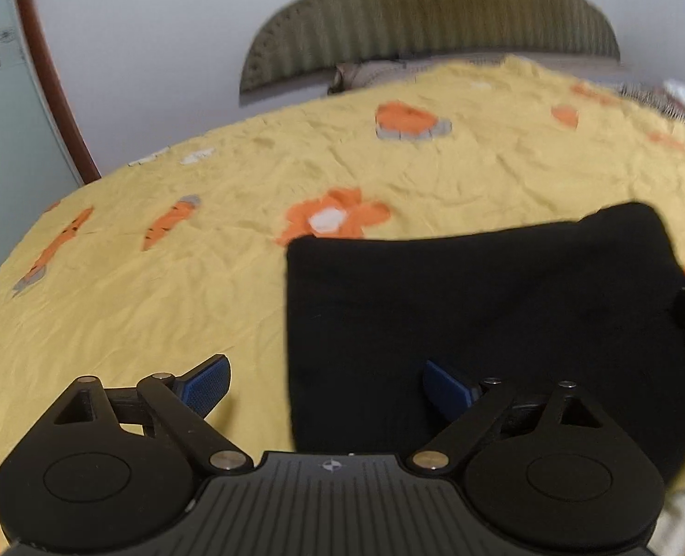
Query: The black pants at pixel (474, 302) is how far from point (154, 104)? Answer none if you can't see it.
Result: Around 142.9 centimetres.
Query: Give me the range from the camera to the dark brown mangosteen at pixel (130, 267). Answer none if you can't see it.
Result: none
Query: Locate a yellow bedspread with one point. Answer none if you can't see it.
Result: (173, 293)
